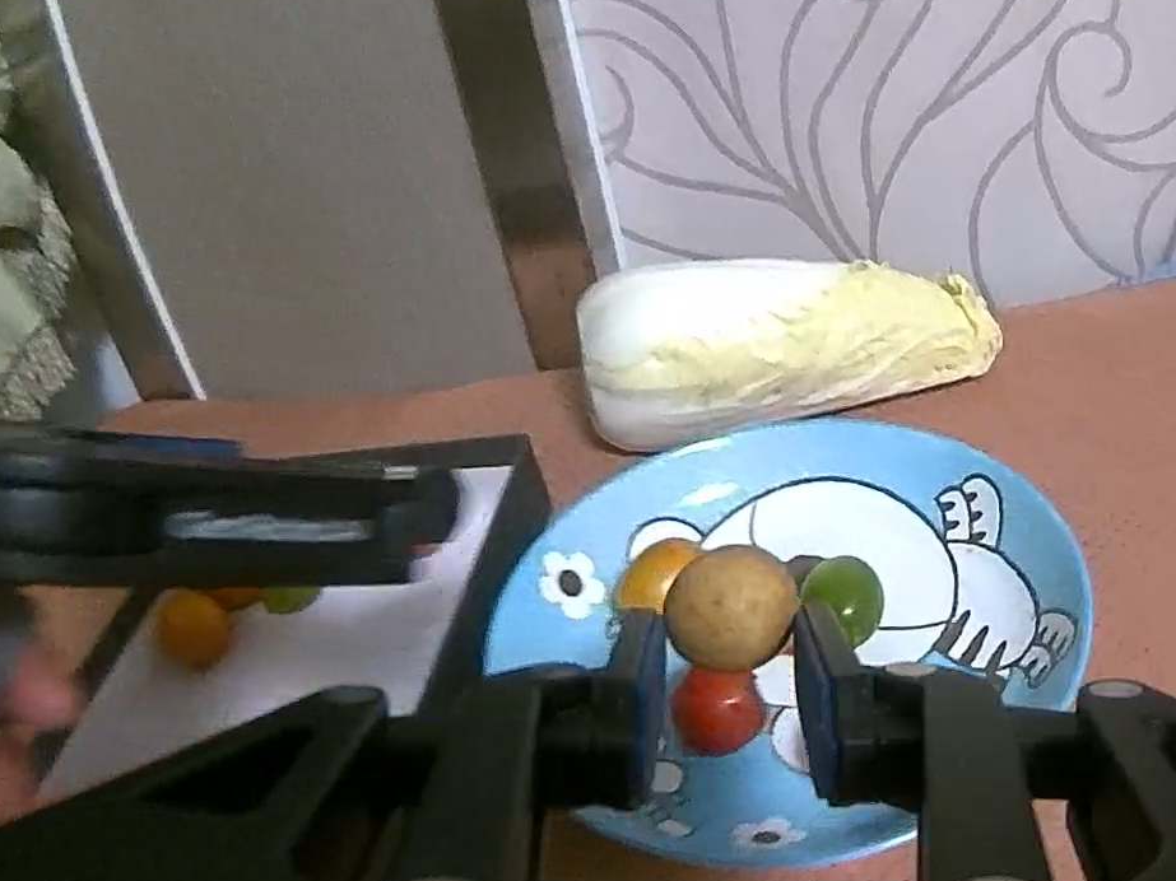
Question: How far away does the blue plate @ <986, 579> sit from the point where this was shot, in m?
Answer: 0.323 m

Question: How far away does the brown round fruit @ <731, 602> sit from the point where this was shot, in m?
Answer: 0.136 m

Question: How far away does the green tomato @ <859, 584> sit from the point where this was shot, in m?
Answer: 0.309 m

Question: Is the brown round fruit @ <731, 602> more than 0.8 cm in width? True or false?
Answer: true

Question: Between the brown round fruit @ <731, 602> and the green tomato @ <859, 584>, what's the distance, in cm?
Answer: 18.2 cm

